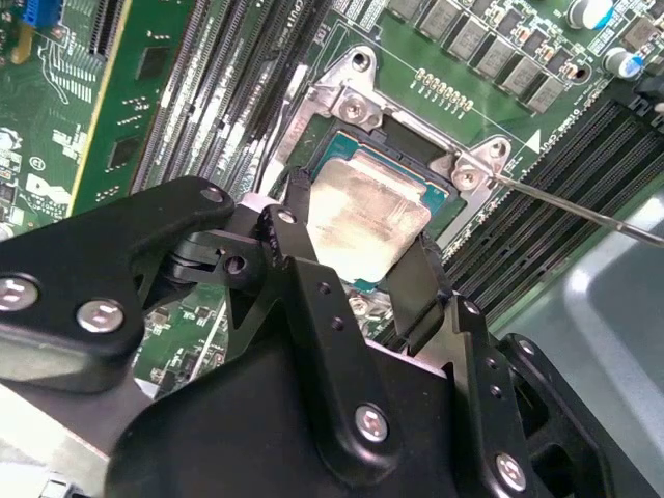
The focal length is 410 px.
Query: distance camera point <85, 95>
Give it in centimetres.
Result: ~13.3 centimetres
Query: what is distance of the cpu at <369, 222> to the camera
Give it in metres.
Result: ~0.145 metres
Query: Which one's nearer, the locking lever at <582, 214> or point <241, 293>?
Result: point <241, 293>
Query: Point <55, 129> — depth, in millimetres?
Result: ~139 millimetres
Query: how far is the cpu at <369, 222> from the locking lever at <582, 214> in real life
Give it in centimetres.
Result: ~8.0 centimetres
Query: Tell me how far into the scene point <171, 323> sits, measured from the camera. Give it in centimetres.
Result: ~19.2 centimetres
